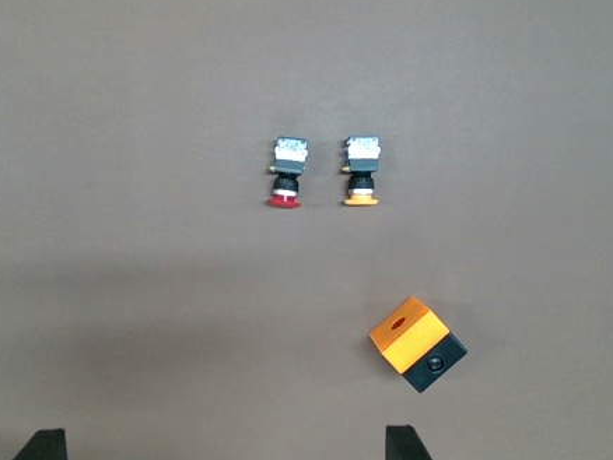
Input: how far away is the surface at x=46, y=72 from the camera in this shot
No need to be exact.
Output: Close to 608 millimeters.
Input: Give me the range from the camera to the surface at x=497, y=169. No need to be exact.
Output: Somewhere near 659 millimeters.
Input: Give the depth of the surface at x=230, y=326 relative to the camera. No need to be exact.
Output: It's 654 millimeters away.
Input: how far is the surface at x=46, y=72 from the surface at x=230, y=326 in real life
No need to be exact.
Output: That's roughly 370 millimeters.
